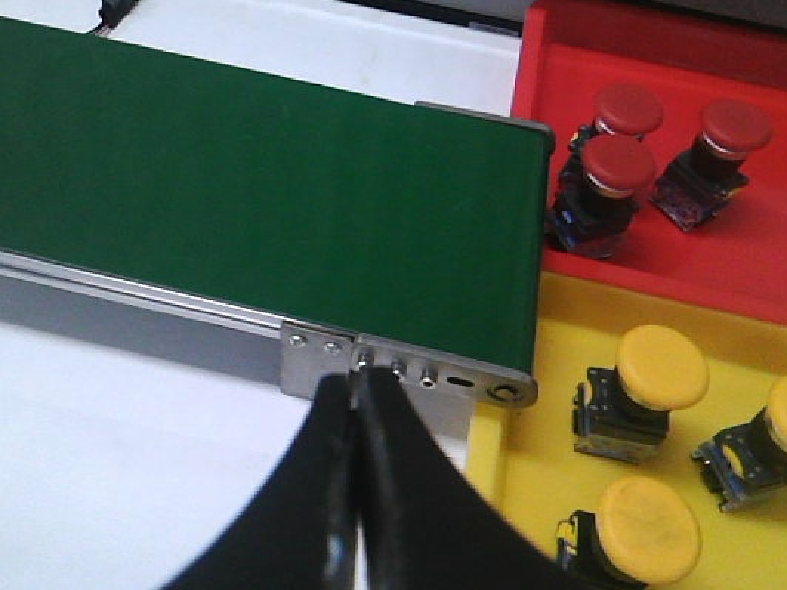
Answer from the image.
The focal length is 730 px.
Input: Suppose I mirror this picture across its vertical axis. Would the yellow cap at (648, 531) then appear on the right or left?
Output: left
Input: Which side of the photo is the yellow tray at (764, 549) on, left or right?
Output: right
